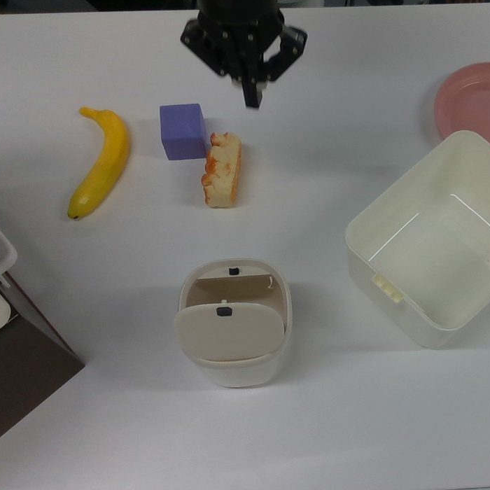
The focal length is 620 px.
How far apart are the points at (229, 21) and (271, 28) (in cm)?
4.8
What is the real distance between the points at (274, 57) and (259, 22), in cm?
5.9
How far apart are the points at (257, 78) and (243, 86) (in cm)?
2.3
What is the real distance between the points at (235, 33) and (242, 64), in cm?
4.1
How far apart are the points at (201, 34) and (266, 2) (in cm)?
9.4
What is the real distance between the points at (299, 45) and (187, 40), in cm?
11.5
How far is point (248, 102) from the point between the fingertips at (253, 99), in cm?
1.2
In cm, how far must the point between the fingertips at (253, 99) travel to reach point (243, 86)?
3.2
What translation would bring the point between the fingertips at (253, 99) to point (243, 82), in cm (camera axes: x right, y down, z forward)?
-0.6, -1.0, -3.4
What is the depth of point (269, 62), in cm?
65.5
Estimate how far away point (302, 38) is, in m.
0.623
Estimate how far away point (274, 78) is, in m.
0.653
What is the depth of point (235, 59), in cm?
63.4
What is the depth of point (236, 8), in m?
0.560
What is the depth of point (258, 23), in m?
0.600
